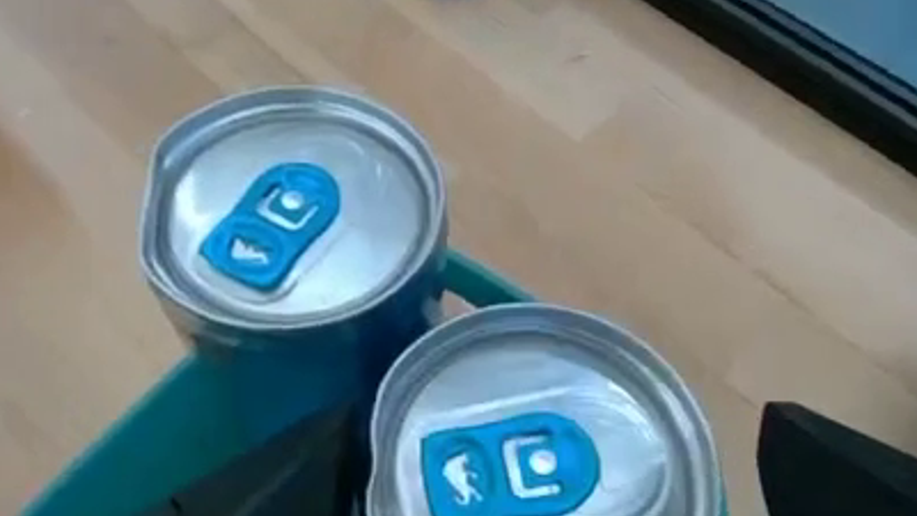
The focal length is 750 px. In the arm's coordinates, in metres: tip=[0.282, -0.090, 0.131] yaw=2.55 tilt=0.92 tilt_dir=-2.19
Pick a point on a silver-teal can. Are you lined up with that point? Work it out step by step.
Silver-teal can: pixel (546, 482)
Going straight down, the gripper lands at: (571, 441)
Gap right in the picture ≈ -0.003 m
Gap up in the picture ≈ -0.006 m
Picture right, in the arm's axes = (cos(yaw), sin(yaw)) = (cos(2.55), sin(2.55)) = (-0.830, 0.558)
Picture up, in the arm's axes = (-sin(yaw), cos(yaw)) = (-0.558, -0.830)
Move = gap right · picture right + gap up · picture up = -0.003 · (-0.830, 0.558) + (-0.006) · (-0.558, -0.830) = (0.006, 0.003) m
Goal = tip + move = (0.282, -0.090) + (0.006, 0.003) = (0.288, -0.087) m
Distance to move = √(0.006² + 0.003²) = 0.007 m
Lined up (within 0.02 m)? 0.007 < 0.02, so yes
